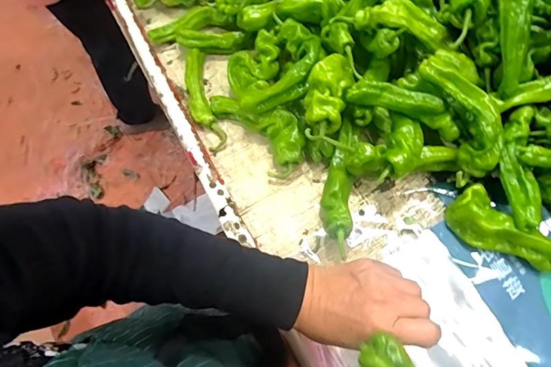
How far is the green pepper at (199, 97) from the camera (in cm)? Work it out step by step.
Endpoints: (188, 49), (215, 153)
Real span ~ 15.9 cm
Span in pixels = sqrt((215 - 188)**2 + (153 - 49)**2) = 107 px
Focal length ~ 390 px
Distance from the camera = focal length * real span / span in pixels = 390 * 15.9 / 107 = 58.0 cm
